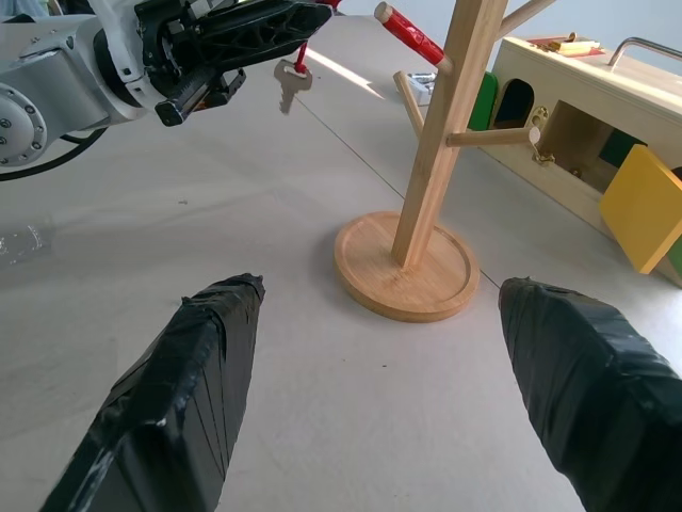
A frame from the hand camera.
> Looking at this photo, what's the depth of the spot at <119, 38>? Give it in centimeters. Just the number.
21.3
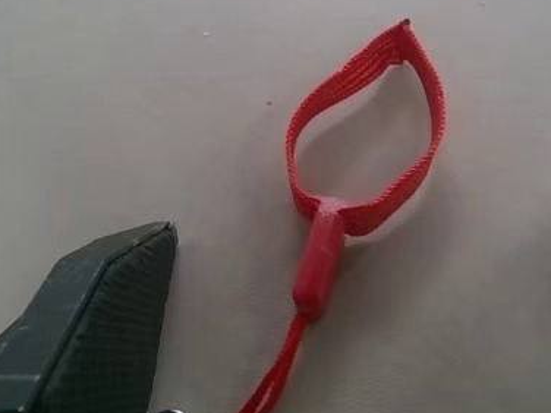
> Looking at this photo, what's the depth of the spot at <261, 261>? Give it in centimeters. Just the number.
10.5
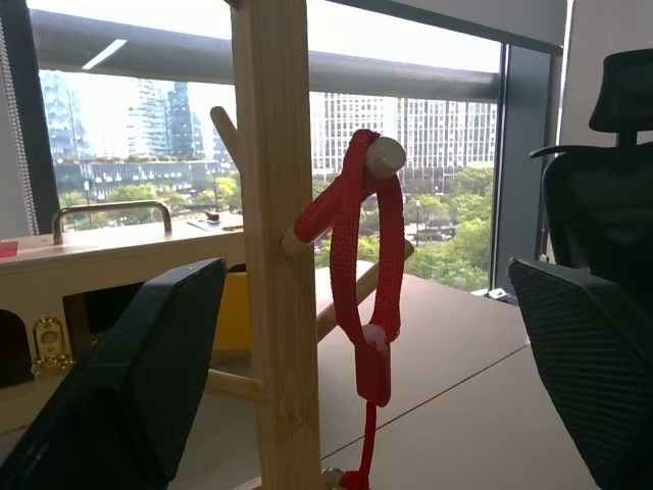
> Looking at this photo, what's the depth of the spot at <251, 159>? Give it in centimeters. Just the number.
15.5
